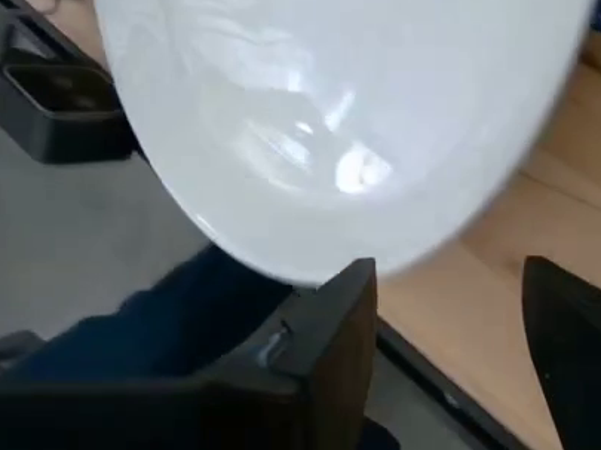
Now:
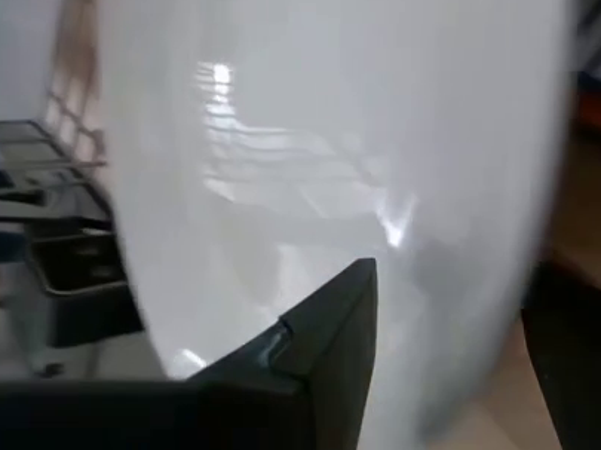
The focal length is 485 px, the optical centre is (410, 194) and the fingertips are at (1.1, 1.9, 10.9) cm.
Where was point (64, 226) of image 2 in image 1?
[30, 53]
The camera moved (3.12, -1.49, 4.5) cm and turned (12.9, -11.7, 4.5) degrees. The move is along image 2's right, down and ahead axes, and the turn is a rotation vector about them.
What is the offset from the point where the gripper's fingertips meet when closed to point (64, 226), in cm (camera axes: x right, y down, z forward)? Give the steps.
Match in image 1: (30, 53)
Lens distortion: small
With the camera's turn undone = (30, 53) rotated by (-12.9, 11.7, -4.5) degrees = (174, 198)
Shift in x = 174 - 64 = 110 px
Pixels from centre = 174 - 410 = -236 px
Depth = (focal length * move right - pixels from centre * move ahead) / shift = (485 * 3.12 - (-236) * 4.5) / 110 = (1513.2 - (-1062)) / 110 = 2575.2 / 110 = 23.4 cm
Right of the camera ~ -16.9 cm
Down from the camera ~ 1.6 cm
From the fingertips = (right, down, depth) - fingertips = (-16.9, 1.6, 23.4) - (1.1, 1.9, 10.9) = (-18.0, -0.3, 12.5) cm
Between the fingers? no
